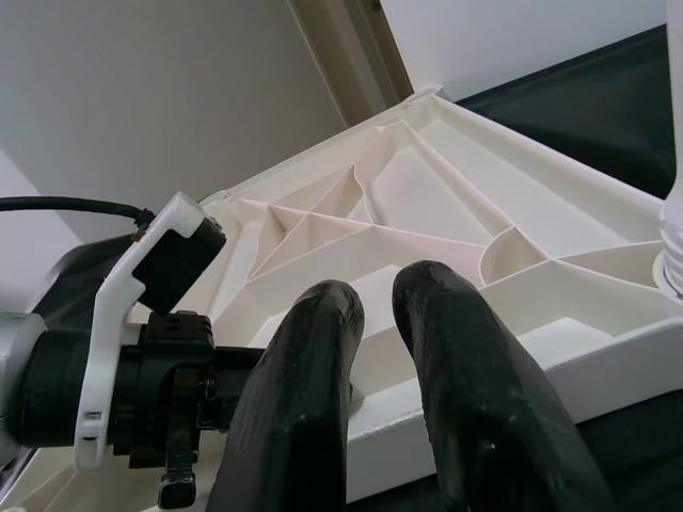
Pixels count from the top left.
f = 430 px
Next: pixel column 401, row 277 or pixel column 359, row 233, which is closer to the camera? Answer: Pixel column 401, row 277
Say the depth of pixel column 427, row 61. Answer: Roughly 55.2 cm
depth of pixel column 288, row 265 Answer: Roughly 30.7 cm
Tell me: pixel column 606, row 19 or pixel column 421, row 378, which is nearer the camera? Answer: Pixel column 421, row 378
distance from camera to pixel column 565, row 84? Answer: Roughly 50.5 cm
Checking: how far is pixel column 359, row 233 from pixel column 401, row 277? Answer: Roughly 19.9 cm
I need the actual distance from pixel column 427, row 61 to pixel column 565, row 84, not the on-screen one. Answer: Roughly 16.6 cm
